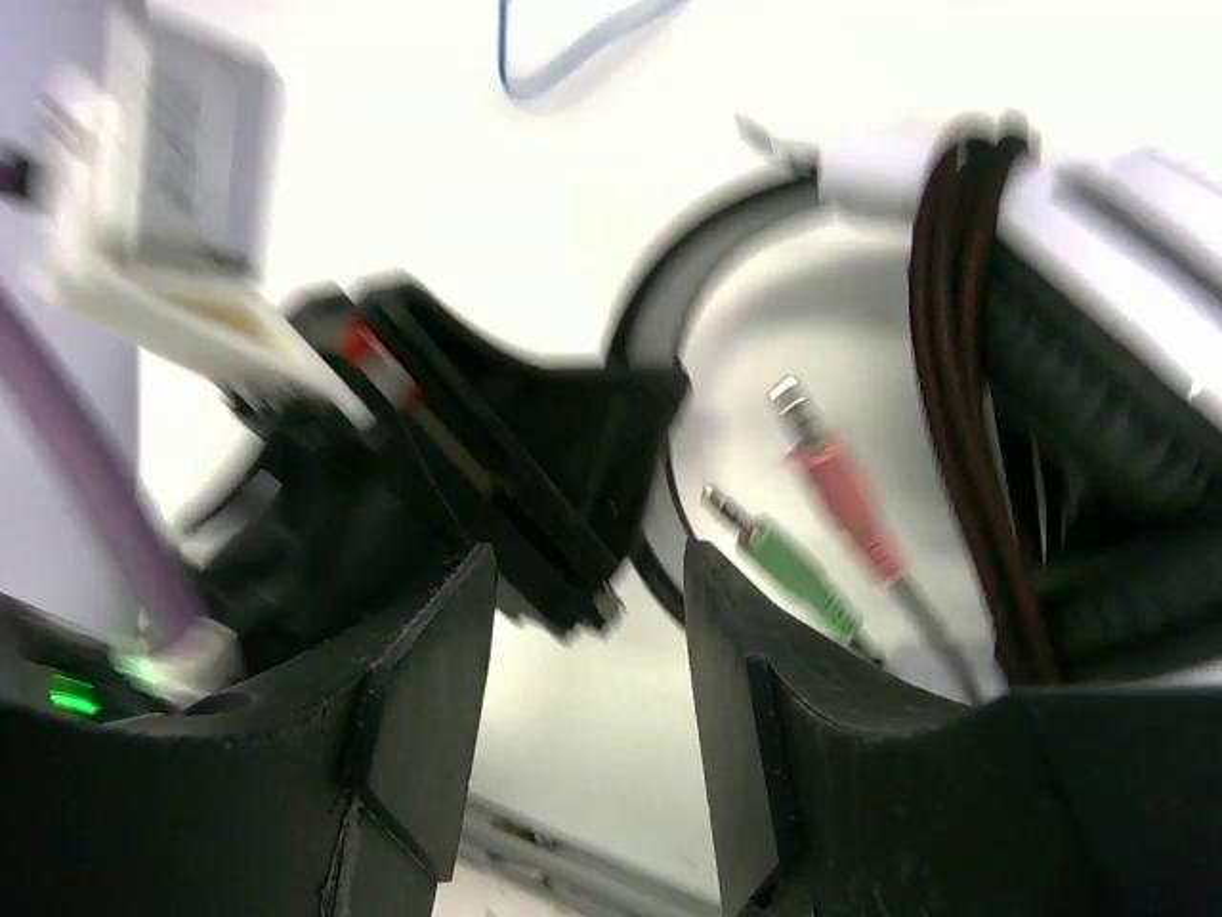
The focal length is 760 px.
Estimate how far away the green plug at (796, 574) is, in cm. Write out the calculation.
Real span ~ 7.4 cm
Edge pixels: (709, 487), (856, 634)
Span in the image = sqrt((856 - 709)**2 + (634 - 487)**2) = 208 px
Distance from the camera = focal length * real span / span in the image = 760 * 7.4 / 208 = 27.0 cm
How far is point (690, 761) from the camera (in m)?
0.298
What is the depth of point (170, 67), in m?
0.127
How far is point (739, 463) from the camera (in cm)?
28.5
